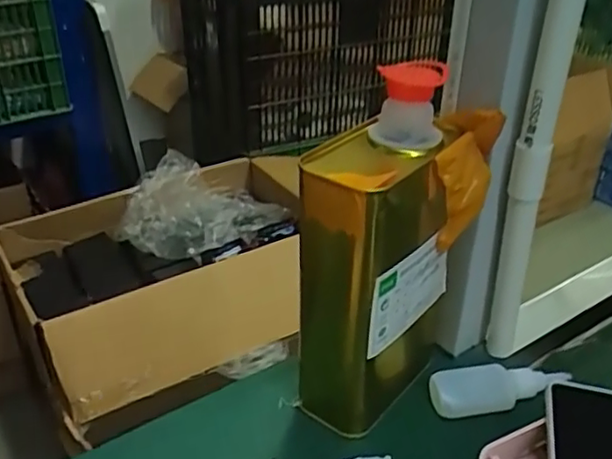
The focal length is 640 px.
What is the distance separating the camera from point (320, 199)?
36.4 cm

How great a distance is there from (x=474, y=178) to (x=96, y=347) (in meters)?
0.942

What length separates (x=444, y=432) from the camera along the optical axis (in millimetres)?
452

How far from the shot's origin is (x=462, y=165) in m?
0.391

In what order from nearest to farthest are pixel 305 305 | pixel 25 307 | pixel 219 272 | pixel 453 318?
pixel 305 305
pixel 453 318
pixel 25 307
pixel 219 272

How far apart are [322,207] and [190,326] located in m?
0.888

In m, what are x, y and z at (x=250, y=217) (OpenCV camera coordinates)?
(-0.116, -0.025, 1.336)

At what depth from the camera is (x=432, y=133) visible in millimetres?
390

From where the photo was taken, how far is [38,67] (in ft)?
4.554

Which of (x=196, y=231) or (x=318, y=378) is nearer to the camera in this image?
(x=318, y=378)

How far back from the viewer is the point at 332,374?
45.5cm

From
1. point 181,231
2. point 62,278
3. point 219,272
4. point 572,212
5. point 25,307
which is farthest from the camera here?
point 572,212

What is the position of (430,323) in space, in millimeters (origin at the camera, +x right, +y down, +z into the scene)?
(98, 74, 503)

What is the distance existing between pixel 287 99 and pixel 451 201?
1172mm

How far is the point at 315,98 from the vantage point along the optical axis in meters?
1.537

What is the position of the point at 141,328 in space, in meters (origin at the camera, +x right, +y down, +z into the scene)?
(-0.301, 0.181, 1.174)

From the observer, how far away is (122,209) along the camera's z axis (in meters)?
1.388

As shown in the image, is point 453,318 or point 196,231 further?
point 196,231

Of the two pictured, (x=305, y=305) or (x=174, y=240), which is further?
(x=174, y=240)

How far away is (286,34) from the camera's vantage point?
4.315 feet

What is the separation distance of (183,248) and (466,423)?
0.939 meters

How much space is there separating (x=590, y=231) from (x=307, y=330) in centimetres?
151.6

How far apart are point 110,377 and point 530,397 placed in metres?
0.928
